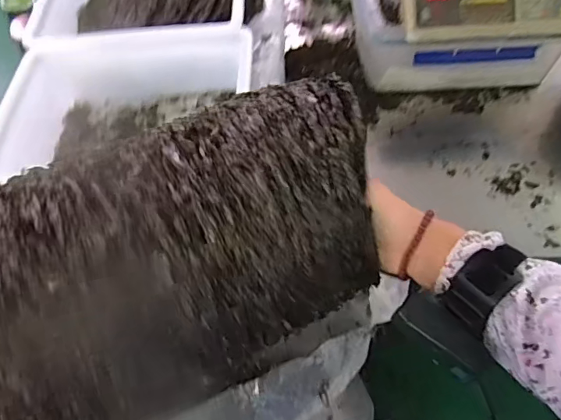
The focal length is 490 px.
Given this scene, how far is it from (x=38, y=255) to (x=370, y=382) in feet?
4.044

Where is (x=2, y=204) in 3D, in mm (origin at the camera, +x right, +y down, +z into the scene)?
(-181, -4, 319)

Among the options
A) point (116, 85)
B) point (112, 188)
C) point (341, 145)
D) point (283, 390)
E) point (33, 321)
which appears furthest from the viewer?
point (116, 85)

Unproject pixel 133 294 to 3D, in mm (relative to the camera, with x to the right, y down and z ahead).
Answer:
(-91, 52, 302)

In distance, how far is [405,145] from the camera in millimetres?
1047

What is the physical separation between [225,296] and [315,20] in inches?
43.75

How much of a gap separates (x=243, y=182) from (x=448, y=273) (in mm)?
169

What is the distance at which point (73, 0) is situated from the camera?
37.74 inches

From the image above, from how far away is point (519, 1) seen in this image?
911 millimetres

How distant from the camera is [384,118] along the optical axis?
1.055 meters

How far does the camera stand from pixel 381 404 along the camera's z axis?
53.44 inches

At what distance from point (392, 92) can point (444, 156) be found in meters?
0.211

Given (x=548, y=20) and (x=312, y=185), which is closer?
(x=312, y=185)

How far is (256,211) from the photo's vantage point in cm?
32.8

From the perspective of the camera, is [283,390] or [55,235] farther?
[283,390]

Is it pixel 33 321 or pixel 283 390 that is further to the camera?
pixel 283 390

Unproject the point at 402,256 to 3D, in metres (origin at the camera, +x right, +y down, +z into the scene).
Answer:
(0.099, 0.038, 0.395)

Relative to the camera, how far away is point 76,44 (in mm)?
814

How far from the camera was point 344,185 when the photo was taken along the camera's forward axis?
1.148 feet

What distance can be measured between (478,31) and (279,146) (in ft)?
2.530

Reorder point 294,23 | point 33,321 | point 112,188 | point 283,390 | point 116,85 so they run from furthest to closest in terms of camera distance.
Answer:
point 294,23 > point 116,85 > point 283,390 > point 112,188 > point 33,321

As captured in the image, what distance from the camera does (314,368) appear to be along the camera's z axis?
25.06 inches

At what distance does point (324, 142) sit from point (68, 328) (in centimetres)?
20.6
